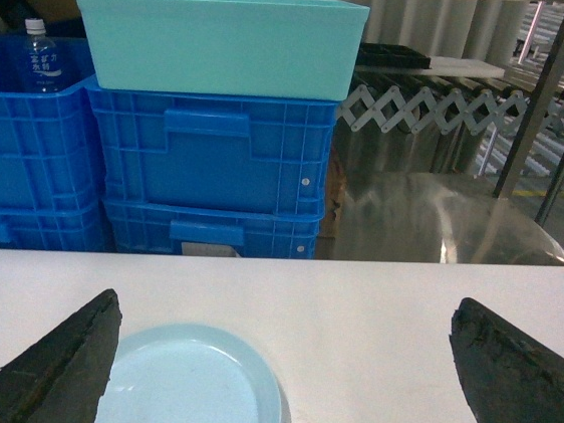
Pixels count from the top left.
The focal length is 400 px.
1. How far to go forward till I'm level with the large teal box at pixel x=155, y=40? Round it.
Approximately 40 cm.
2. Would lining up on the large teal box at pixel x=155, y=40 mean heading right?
No
